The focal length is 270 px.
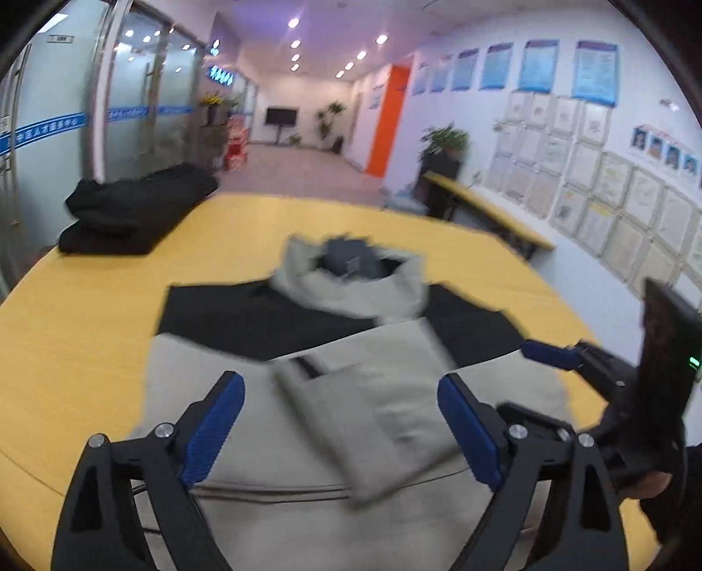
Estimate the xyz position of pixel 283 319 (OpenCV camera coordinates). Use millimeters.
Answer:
(-80, 29, 367)

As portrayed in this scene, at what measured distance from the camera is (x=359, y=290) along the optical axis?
0.45 m

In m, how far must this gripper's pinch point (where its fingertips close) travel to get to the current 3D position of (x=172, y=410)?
0.20

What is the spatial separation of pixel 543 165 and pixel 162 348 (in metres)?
2.27

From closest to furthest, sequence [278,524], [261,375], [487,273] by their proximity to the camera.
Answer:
1. [278,524]
2. [261,375]
3. [487,273]

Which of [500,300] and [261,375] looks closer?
[261,375]

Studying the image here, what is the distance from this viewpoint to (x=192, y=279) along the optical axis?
412 millimetres

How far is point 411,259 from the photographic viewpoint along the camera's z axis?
1.575ft

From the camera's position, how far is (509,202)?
1.76m

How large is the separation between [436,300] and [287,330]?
0.26 meters

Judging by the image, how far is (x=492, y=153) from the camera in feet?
6.13

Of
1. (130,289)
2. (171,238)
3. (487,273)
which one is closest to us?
(130,289)

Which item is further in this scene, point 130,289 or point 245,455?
point 130,289

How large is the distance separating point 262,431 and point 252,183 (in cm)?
378.8

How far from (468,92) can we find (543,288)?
2.67m

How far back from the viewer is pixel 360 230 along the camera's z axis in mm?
707

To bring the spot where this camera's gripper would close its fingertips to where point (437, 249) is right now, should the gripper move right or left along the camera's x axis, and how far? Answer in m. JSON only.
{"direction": "right", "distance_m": 0.277}

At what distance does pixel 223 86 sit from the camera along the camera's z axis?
10.456 ft

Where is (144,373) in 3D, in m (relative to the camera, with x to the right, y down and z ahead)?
(-0.237, 0.090, 0.251)

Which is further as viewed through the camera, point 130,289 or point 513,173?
point 513,173

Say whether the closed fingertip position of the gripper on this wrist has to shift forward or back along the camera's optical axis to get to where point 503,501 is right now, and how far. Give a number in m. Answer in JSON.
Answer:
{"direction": "back", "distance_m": 0.088}

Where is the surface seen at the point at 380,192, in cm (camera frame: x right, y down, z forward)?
(64.4, -170.3, 402.7)

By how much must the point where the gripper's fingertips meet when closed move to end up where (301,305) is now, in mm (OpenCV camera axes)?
(-57, -24, 260)

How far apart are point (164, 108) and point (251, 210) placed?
291.4cm

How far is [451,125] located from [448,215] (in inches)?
45.25

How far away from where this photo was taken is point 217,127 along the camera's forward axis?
128.73 inches

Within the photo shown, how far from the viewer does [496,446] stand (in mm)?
65
